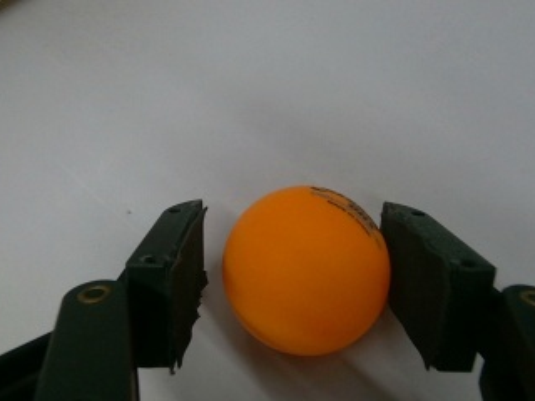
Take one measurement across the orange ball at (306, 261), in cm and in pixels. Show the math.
Real span ≈ 3.9 cm
Opposite edges: (306, 186), (306, 355)
Span in the image = 355 - 186 = 169 px
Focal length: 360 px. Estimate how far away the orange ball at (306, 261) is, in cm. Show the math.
Distance = focal length × real span / span in the image = 360 × 3.9 / 169 = 8.3 cm
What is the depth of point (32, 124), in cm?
14.4
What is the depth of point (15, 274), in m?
0.116
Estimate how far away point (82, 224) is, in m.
0.122
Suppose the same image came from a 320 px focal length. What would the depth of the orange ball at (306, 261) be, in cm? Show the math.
Distance = focal length × real span / span in the image = 320 × 3.9 / 169 = 7.4 cm
